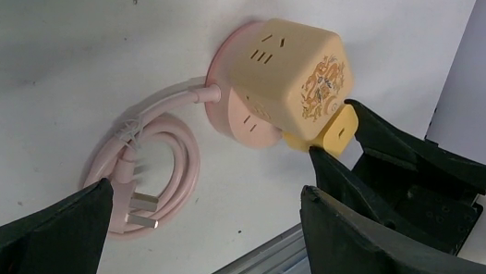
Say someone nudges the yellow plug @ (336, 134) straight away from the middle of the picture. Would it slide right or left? right
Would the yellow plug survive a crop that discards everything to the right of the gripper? no
